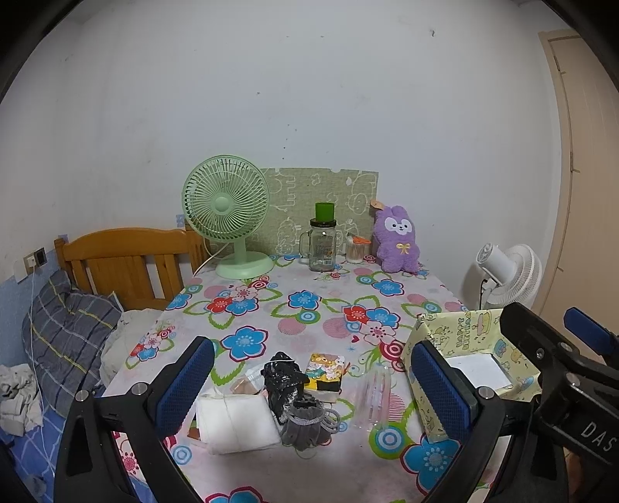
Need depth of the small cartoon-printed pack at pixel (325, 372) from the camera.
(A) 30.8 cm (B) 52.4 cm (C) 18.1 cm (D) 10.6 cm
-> (A) 30.8 cm
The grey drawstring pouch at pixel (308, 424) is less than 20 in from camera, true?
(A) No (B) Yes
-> (B) Yes
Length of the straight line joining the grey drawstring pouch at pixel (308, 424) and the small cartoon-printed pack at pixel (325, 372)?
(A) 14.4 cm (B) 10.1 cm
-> (B) 10.1 cm
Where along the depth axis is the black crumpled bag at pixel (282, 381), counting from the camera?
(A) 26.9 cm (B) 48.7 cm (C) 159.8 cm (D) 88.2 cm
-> (A) 26.9 cm
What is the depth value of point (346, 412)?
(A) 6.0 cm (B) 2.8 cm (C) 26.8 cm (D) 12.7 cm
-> (C) 26.8 cm
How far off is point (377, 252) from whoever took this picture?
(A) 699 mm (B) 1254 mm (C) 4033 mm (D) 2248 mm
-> (A) 699 mm
